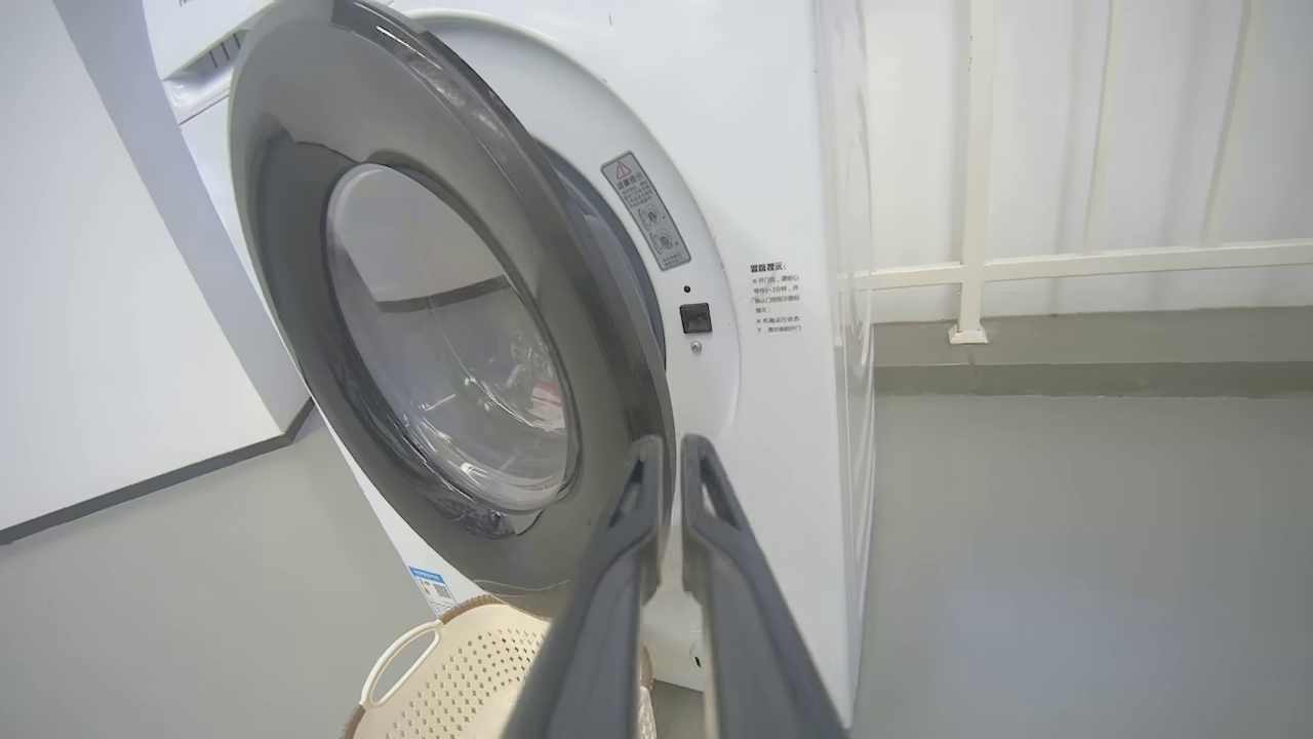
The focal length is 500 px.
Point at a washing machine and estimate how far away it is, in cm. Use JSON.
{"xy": [513, 176], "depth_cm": 19.7}
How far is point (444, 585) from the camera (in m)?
0.637
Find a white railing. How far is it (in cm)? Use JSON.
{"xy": [1210, 255], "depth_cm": 76.7}
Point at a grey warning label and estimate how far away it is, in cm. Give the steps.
Pixel: (622, 170)
Opposite edges: (616, 159), (679, 264)
Size in the image = sqrt((679 - 616)^2 + (264 - 159)^2) = 122 px
Actual size: about 7.7 cm
Distance from the camera = focal length * actual size / size in the image = 500 * 7.7 / 122 = 31.6 cm
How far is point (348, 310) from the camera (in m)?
0.460
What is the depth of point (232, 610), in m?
0.831
